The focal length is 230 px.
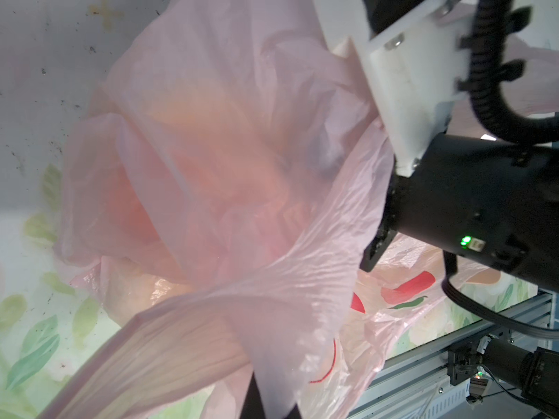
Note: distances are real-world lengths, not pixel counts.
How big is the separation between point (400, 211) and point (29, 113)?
25.7 cm

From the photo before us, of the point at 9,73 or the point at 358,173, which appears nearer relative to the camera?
the point at 358,173

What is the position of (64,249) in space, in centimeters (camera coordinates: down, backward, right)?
(2.9, -17.6, -17.1)

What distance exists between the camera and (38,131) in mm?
173

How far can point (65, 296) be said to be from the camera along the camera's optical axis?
17.9 cm

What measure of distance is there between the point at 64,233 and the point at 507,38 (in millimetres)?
268

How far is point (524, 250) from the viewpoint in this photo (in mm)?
83

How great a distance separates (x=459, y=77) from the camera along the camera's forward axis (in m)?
0.09

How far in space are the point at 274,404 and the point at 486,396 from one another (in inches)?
26.13

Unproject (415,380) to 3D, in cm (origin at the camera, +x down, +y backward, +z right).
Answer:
(26.9, -38.8, 22.9)

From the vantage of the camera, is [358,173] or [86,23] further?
[86,23]

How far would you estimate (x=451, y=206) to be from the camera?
0.10m

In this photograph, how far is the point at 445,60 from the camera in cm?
9.0

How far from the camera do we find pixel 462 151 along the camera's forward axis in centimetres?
10.3

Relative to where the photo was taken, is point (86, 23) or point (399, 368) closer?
point (86, 23)

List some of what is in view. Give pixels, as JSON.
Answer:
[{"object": "plastic bag", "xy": [231, 224]}]

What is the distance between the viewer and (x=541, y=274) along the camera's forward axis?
0.267 feet

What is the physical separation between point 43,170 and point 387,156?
0.781 ft
